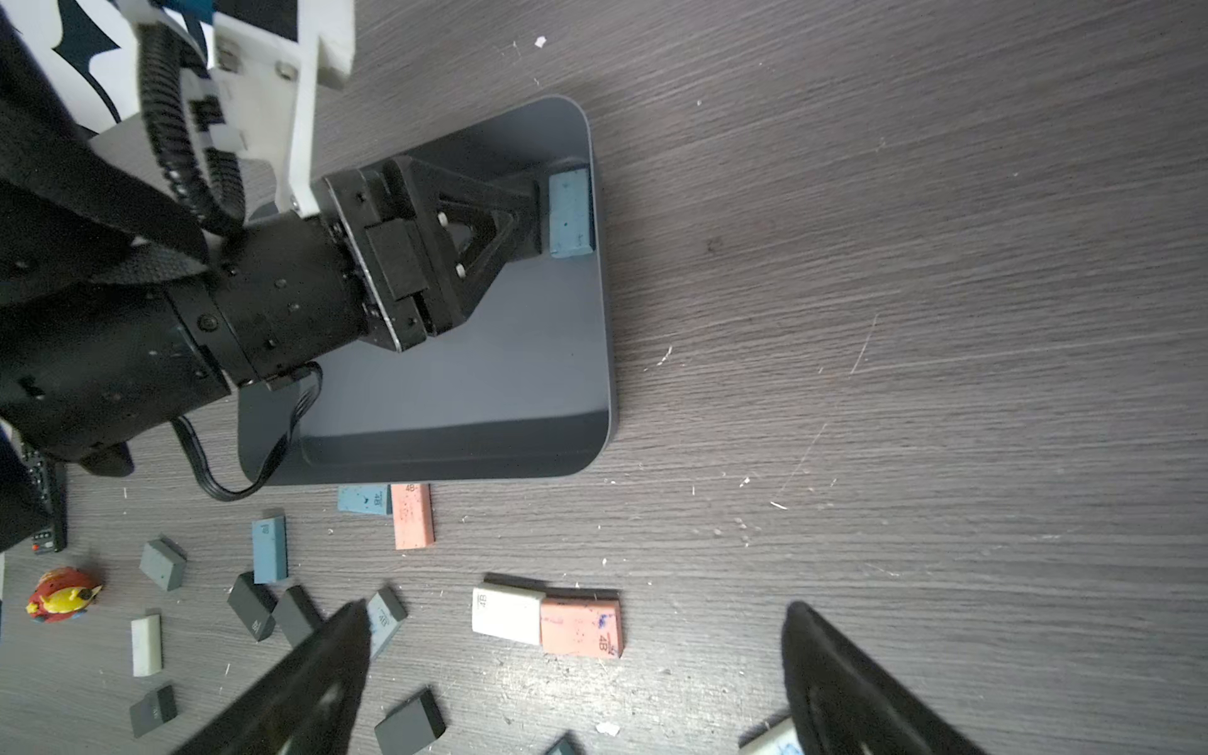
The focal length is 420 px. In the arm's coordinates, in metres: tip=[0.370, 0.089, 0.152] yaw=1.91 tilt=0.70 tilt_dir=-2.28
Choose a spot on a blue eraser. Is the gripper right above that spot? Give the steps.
Blue eraser: at (270, 567)
Going straight down, the gripper lands at: (691, 516)
Error right in the image ≈ -0.311 m
Error up in the image ≈ -0.055 m
Image right, in the arm's axes = (cos(yaw), sin(yaw)) = (cos(1.91), sin(1.91)) = (-0.333, 0.943)
Image up, in the arm's axes = (-sin(yaw), cos(yaw)) = (-0.943, -0.333)
Move = error right × image right + error up × image up = -0.311 × (-0.333, 0.943) + (-0.055) × (-0.943, -0.333) = (0.155, -0.275) m
New position = tip + move = (0.370, 0.089) + (0.155, -0.275) = (0.525, -0.186) m
Length of the move = √(0.155² + (-0.275)²) = 0.316 m
Lined up (within 0.02 m)? 0.316 ≥ 0.02, so no
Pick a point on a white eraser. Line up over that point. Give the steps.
White eraser: at (505, 615)
Going straight down, the gripper lands at: (691, 516)
Error right in the image ≈ -0.108 m
Error up in the image ≈ -0.059 m
Image right, in the arm's axes = (cos(yaw), sin(yaw)) = (cos(1.91), sin(1.91)) = (-0.333, 0.943)
Image up, in the arm's axes = (-sin(yaw), cos(yaw)) = (-0.943, -0.333)
Move = error right × image right + error up × image up = -0.108 × (-0.333, 0.943) + (-0.059) × (-0.943, -0.333) = (0.092, -0.082) m
New position = tip + move = (0.370, 0.089) + (0.092, -0.082) = (0.462, 0.007) m
Length of the move = √(0.092² + (-0.082)²) = 0.123 m
Lined up already (within 0.02 m)? 0.123 ≥ 0.02, so no
